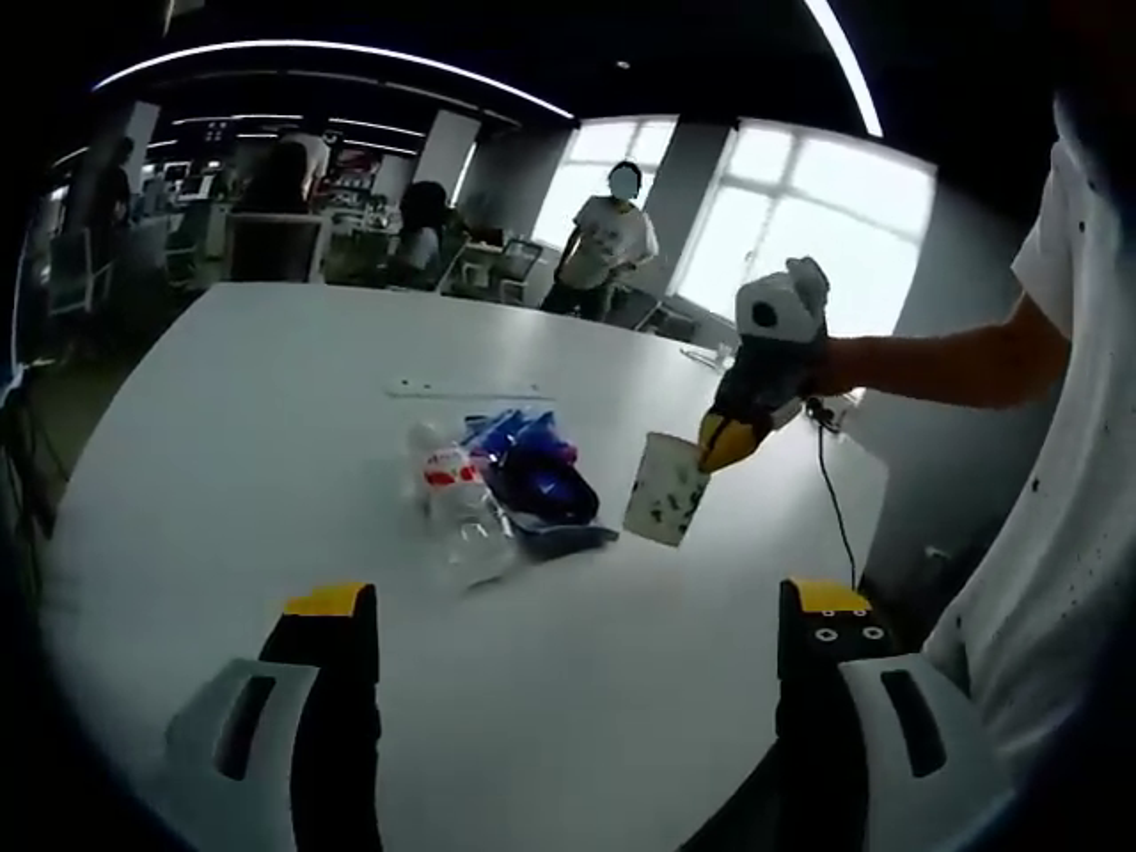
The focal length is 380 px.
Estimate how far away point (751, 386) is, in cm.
29.6
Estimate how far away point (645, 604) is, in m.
0.313
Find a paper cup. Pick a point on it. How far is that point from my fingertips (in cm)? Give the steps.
Where the fingertips would meet: pixel (570, 568), depth ≈ 12.4 cm
Paper cup: pixel (668, 489), depth ≈ 28.1 cm
Ahead = object depth − fingertip depth = 28.1 − 12.4 = 15.7 cm
Right of the fingertips ≈ 7.2 cm
Down from the fingertips ≈ 0.0 cm
Total distance = √(ahead² + right² + down²) = √(15.7² + 7.2² + 0.0²) = 17.3 cm
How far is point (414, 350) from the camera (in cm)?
62.0
